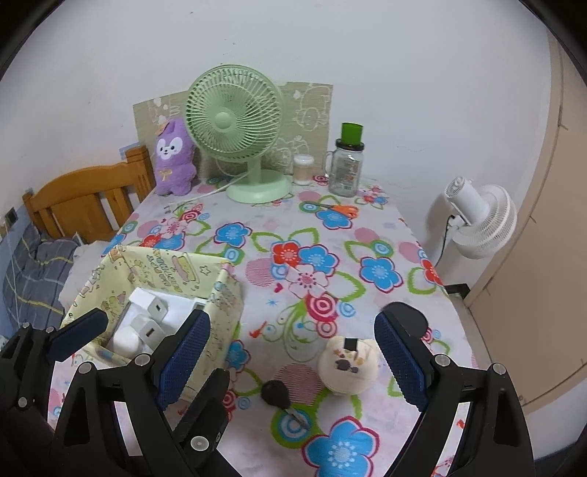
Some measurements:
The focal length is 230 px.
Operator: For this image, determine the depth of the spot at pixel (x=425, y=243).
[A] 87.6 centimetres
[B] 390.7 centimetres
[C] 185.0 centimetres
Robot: A
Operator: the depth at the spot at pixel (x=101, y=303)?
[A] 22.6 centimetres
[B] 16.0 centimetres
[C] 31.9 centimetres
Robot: A
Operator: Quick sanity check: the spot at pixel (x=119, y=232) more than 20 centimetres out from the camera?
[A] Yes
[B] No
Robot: A
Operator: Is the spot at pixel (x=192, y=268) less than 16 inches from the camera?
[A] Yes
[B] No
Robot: A
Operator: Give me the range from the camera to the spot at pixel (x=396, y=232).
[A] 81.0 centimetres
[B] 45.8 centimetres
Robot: B
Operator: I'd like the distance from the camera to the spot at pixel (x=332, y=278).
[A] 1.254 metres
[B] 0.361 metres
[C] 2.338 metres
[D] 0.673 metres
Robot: B
